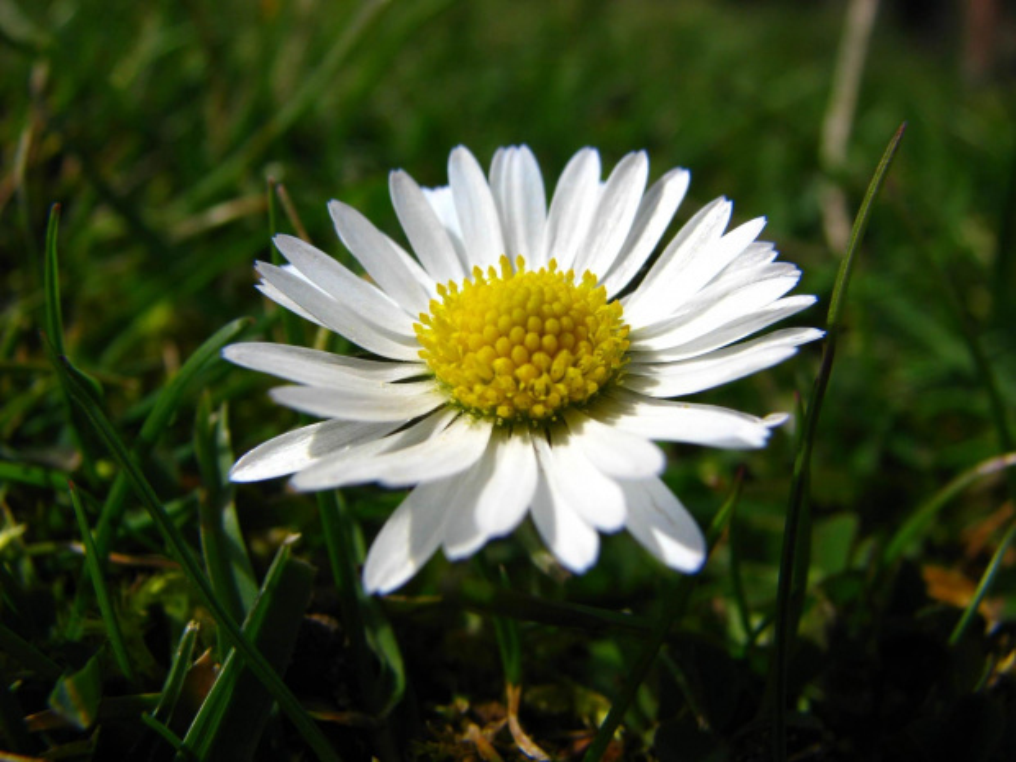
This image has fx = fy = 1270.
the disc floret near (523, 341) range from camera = 52 mm
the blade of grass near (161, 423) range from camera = 54 mm
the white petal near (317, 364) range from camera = 49 mm
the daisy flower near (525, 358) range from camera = 51 mm
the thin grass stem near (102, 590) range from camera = 47 mm
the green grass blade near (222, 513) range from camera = 53 mm
